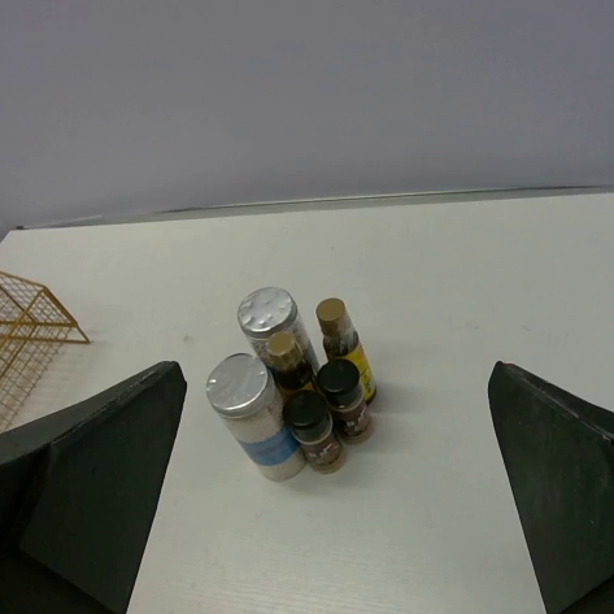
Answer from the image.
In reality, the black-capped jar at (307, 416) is 0.035 metres wide.
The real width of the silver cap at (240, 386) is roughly 0.057 metres.
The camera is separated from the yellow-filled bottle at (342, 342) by 0.494 metres.
